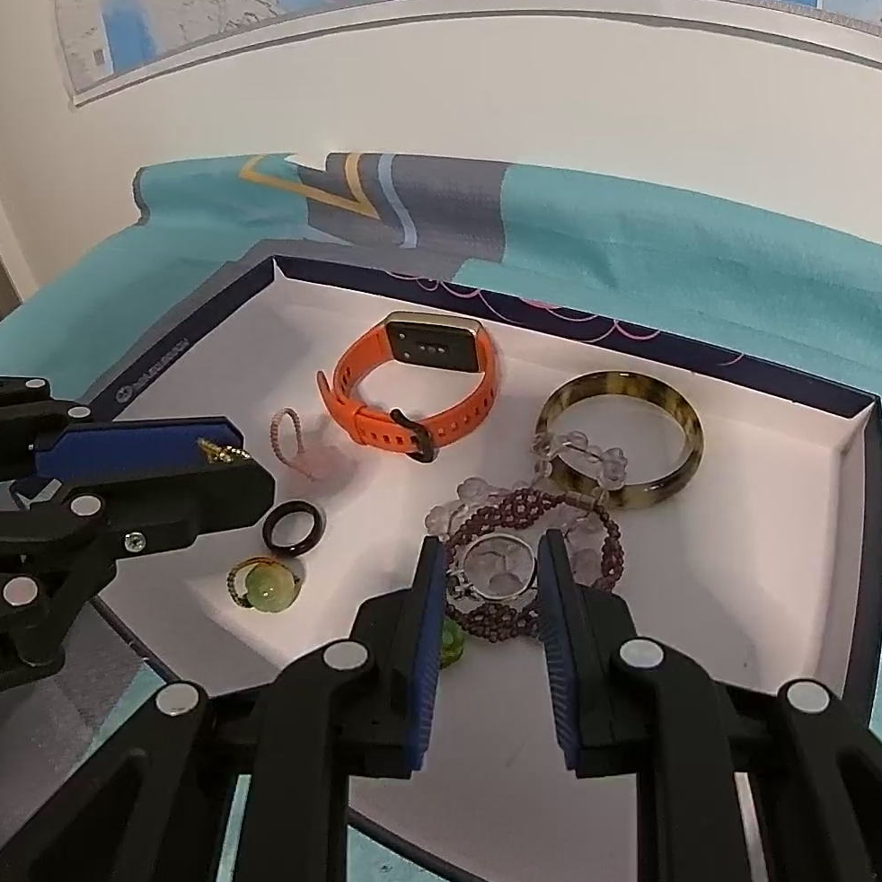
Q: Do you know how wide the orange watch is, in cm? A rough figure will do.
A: 7 cm
